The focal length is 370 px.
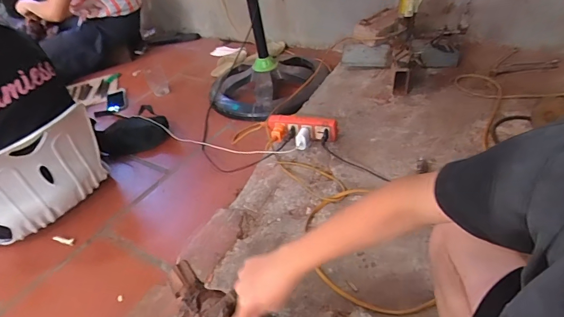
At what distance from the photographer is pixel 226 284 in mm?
717

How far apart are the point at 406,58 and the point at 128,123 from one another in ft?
3.031

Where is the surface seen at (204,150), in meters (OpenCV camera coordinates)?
(-0.236, -0.025, 1.134)

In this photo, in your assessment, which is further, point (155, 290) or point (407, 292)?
point (155, 290)

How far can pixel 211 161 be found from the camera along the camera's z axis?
43.10 inches

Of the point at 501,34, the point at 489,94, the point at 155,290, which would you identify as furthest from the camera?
the point at 501,34

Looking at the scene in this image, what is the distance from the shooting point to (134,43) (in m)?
1.733

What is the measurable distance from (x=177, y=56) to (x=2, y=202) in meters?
1.056

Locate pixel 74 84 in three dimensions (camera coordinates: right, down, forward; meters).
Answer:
(-0.925, -0.330, 1.650)

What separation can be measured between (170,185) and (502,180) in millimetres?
971

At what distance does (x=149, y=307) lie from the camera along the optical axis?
0.698 m

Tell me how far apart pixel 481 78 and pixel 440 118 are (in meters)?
0.221

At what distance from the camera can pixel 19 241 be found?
3.158 ft

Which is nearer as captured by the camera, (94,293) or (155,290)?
(155,290)

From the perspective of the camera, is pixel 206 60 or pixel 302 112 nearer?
pixel 302 112

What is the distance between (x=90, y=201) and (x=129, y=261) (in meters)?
0.302

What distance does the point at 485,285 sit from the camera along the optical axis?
0.492m

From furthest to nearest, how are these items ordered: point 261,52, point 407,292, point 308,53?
point 308,53
point 261,52
point 407,292

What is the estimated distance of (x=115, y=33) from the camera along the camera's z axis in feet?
5.313

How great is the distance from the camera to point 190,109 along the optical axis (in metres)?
1.377

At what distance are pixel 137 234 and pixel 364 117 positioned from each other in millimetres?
679

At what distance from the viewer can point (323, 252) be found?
42.4cm

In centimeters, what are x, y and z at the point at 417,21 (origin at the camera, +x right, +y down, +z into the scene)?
(43.9, -44.2, 119.8)
